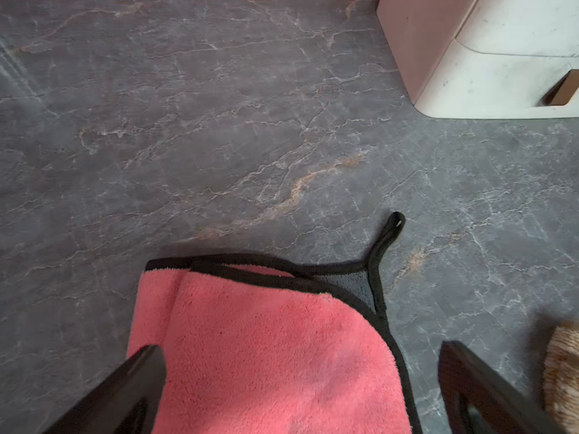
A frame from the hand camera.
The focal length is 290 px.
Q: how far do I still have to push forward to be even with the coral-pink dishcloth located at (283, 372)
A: 4.5 cm
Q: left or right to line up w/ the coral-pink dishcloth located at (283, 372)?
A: left
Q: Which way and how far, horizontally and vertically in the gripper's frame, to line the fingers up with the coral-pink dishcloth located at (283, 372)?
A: left by 1.1 cm and down by 7.8 cm
